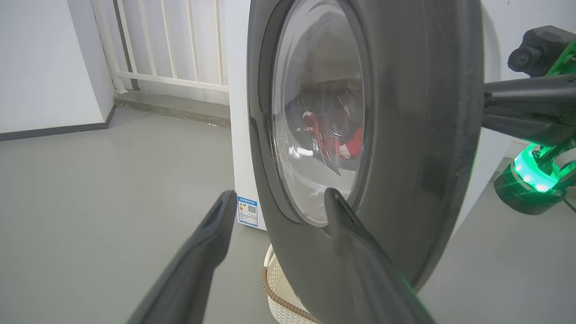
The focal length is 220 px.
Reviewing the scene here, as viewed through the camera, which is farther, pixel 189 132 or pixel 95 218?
pixel 189 132

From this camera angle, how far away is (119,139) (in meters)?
1.064

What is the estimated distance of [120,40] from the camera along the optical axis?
1323mm

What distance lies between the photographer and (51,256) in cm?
53.6

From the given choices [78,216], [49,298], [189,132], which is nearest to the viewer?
[49,298]

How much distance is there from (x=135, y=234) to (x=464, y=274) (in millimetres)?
986

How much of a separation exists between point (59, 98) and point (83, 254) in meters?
0.968

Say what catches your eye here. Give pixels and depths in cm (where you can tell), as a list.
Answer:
- clothes [342, 144]
- white railing [170, 45]: 128.0 cm

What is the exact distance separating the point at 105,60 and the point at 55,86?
1.334 ft

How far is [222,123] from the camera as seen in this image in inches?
50.97

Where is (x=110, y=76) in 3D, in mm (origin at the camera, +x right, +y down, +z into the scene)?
(-1157, -628, 1382)

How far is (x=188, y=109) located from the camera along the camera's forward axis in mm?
1353

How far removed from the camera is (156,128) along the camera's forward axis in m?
1.198

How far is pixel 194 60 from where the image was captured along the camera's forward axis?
50.20 inches

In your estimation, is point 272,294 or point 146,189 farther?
point 146,189

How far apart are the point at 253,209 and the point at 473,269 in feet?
2.332

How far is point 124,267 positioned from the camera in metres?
0.541

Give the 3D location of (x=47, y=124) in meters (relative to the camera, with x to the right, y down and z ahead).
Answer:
(-1.226, -0.249, 1.058)
